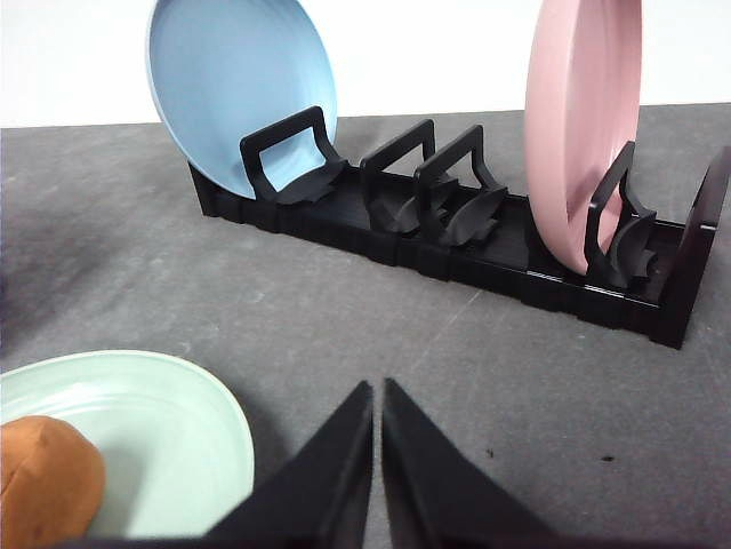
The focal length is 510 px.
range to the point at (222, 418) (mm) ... 252
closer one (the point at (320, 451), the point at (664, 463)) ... point at (320, 451)
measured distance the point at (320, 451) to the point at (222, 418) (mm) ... 179
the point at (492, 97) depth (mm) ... 677
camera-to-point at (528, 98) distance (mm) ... 252
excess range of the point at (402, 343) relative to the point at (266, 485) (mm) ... 236
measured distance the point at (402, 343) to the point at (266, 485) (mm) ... 239
